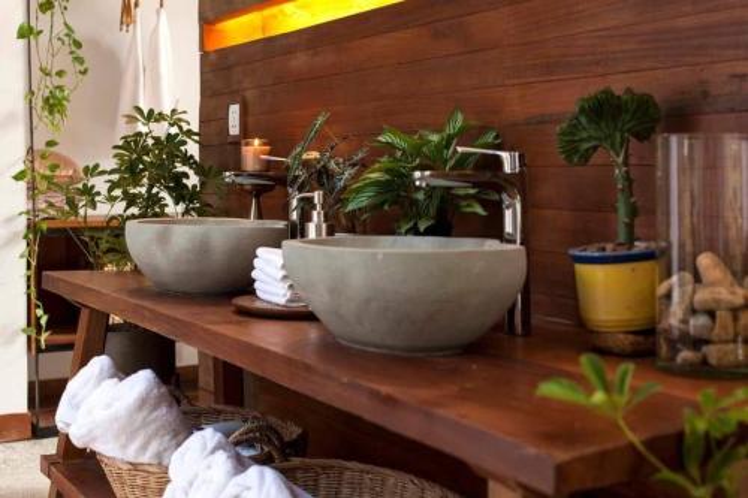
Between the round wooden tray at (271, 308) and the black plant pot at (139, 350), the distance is 1.49 m.
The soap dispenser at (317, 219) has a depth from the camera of 3.13 m.
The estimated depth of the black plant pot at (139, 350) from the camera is 4.30 m.
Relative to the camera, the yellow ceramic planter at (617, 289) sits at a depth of 2.48 m.
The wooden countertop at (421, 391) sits 2.26 m from the camera.
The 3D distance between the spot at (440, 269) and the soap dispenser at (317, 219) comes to 0.77 m.
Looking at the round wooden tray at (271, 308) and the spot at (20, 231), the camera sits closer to the round wooden tray at (271, 308).
